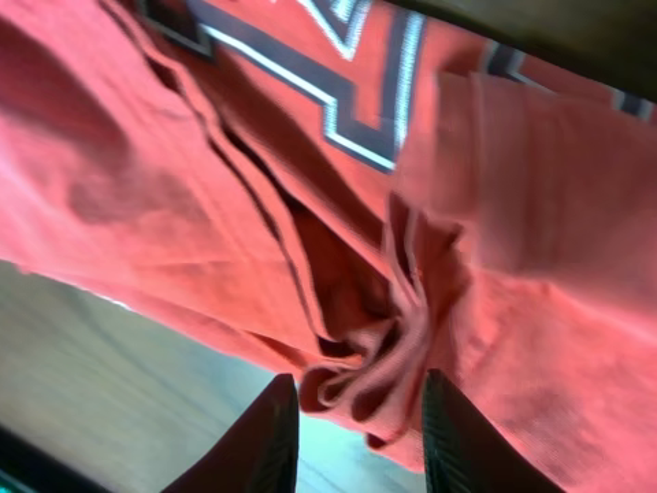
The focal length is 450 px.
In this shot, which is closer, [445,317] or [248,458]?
[248,458]

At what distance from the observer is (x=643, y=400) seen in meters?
0.139

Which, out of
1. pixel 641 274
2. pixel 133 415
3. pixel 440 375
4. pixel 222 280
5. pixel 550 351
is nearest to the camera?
pixel 440 375

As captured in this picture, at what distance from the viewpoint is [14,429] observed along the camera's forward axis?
0.317m

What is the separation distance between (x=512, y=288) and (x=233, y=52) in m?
0.120

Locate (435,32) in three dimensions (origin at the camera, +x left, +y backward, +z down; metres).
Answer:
(-0.031, -0.125, -0.062)

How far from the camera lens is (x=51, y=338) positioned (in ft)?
0.866

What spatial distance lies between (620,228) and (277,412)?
108mm

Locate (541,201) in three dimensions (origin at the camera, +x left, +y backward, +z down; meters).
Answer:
(-0.061, -0.122, -0.013)

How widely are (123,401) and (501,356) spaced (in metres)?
0.218

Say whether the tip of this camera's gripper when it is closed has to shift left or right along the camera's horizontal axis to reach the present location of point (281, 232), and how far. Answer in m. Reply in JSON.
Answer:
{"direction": "left", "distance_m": 0.022}

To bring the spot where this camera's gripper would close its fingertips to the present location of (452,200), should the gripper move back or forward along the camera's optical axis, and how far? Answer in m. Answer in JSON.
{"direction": "forward", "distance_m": 0.031}

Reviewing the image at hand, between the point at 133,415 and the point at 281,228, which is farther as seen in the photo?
the point at 133,415

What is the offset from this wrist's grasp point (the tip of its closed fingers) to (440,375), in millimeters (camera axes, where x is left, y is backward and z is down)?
(-16, 7, -9)

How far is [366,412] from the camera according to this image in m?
0.148

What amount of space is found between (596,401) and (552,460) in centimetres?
2.8

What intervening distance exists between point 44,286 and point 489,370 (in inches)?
9.10

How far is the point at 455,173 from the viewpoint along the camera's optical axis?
12.5 centimetres

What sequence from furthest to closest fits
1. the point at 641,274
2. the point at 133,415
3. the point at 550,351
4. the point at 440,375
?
the point at 133,415, the point at 550,351, the point at 641,274, the point at 440,375

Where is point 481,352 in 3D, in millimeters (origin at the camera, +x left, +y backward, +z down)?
(-52, -149, 36)

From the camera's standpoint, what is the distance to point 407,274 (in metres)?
0.143

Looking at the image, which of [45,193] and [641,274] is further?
[45,193]

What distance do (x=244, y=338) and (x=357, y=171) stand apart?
0.263ft

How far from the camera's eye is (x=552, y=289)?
0.132 meters

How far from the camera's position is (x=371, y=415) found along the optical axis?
0.481 feet

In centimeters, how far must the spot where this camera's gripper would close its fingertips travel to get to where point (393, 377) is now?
5.3

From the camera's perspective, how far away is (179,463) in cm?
26.9
